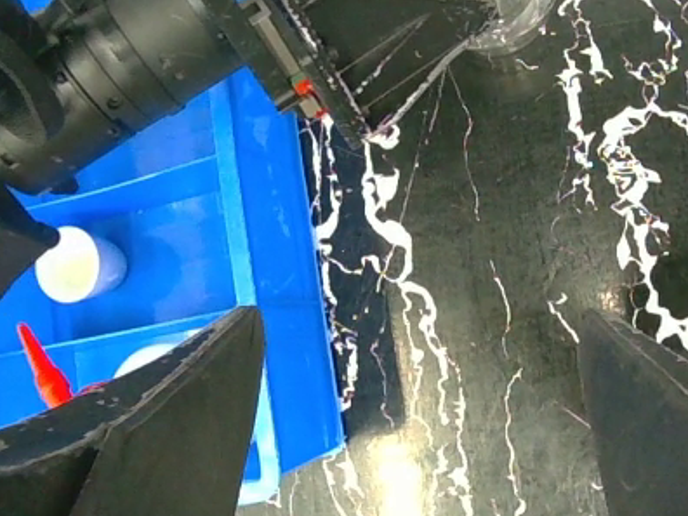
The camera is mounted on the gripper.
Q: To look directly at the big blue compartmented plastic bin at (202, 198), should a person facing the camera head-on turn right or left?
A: right
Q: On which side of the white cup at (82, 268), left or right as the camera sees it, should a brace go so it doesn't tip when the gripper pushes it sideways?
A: left
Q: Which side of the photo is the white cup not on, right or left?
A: right
